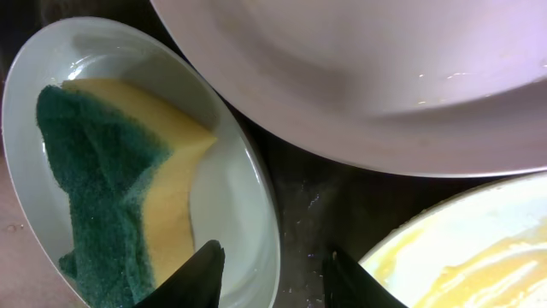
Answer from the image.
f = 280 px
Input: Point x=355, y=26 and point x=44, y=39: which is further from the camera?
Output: point x=44, y=39
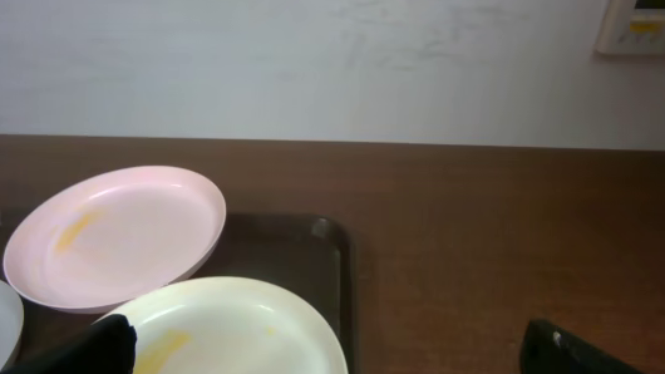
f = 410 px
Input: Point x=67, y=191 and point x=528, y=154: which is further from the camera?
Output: point x=528, y=154
